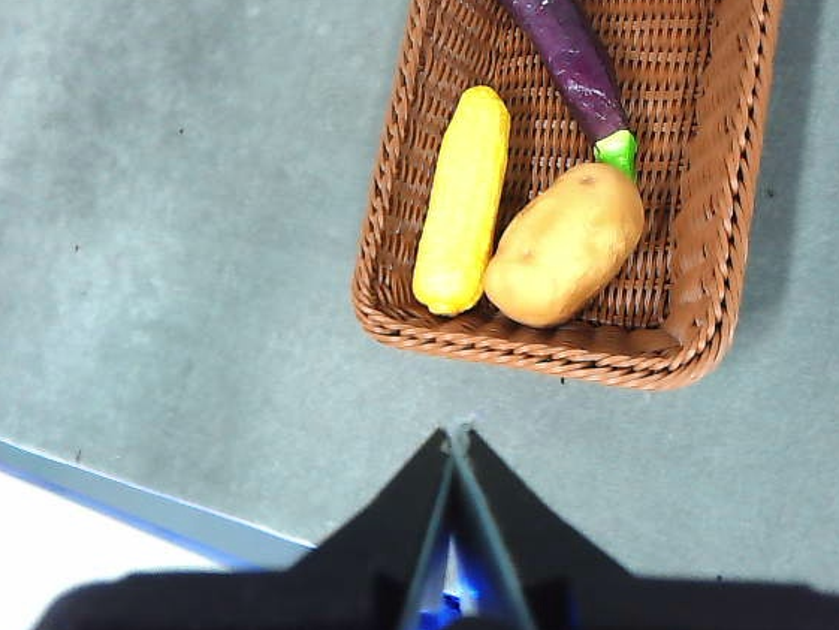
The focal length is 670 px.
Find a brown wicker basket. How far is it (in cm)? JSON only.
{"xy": [685, 23], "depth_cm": 38.6}
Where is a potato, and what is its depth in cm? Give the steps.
Pixel: (566, 246)
Edges: (501, 310), (630, 181)
Apparent span = √((630 − 501)² + (310 − 181)²) = 182 px
Real span ≈ 9.0 cm
Distance from the camera = focal length × real span / apparent span = 670 × 9.0 / 182 = 33.1 cm
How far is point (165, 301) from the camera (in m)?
0.48
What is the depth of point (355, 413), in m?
0.42
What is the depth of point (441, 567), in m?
0.10
